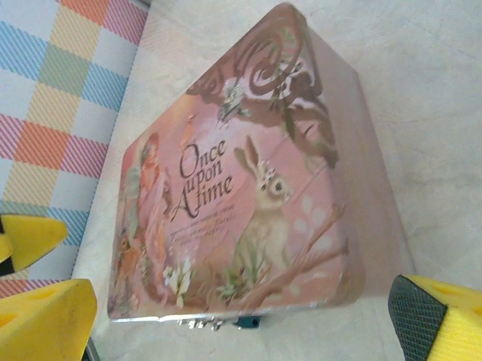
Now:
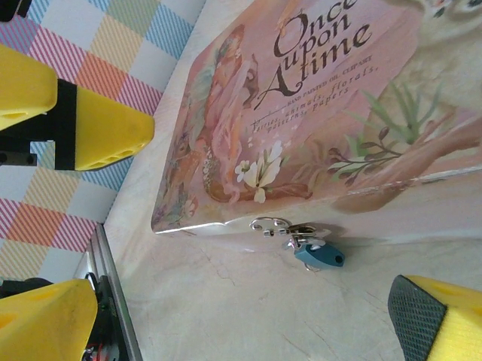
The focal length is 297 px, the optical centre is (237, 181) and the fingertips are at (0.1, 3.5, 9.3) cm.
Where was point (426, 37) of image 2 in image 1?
[258, 203]
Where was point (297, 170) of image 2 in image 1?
[199, 285]
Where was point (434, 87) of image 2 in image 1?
[262, 244]
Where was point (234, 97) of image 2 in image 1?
[157, 205]
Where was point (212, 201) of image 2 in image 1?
[149, 298]
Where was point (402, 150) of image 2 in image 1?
[250, 286]
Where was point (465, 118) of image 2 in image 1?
[276, 272]
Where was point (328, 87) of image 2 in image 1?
[213, 221]
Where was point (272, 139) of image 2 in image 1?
[184, 253]
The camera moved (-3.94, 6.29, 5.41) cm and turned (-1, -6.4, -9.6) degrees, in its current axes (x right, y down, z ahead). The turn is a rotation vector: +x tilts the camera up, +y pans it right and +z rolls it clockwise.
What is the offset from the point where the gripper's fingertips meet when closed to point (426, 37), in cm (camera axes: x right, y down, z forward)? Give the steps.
Match in image 1: (258, 203)
Lens distortion: small
Without the rotation = (258, 203) rotated by (1, 6.4, 9.6) degrees = (288, 204)
Shift in y = 204 - 37 = 167 px
Pixels from centre = 204 - 181 = 23 px
Depth = (focal length * move down - pixels from centre * move ahead) / shift = (297 * 6.29 - 23 * 5.41) / 167 = (1868.13 - 124.43) / 167 = 1743.7 / 167 = 10.4 cm
Right of the camera ~ 6.7 cm
Down from the camera ~ -5.2 cm
From the fingertips = (right, down, depth) - fingertips = (6.7, -5.2, 10.4) - (0.1, 3.5, 9.3) = (6.6, -8.7, 1.1) cm
Between the fingers? no
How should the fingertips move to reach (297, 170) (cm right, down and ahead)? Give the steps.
Match in image 1: (199, 285)
Lens distortion: small
Without the rotation = (199, 285) rotated by (1, 6.4, 9.6) degrees = (216, 273)
Shift in y = 273 - 170 = 103 px
Pixels from centre = 273 - 181 = 92 px
Depth = (focal length * move down - pixels from centre * move ahead) / shift = (297 * 6.29 - 92 * 5.41) / 103 = (1868.13 - 497.72) / 103 = 1370.41 / 103 = 13.3 cm
Right of the camera = (x - centre x) * depth / focal length = (297 - 237) * 13.3 / 297 = 2.7 cm
Down from the camera = (y - centre y) * depth / focal length = (170 - 181) * 13.3 / 297 = -0.5 cm
From the fingertips = (right, down, depth) - fingertips = (2.7, -0.5, 13.3) - (0.1, 3.5, 9.3) = (2.6, -4.0, 4.0) cm
Between the fingers? no
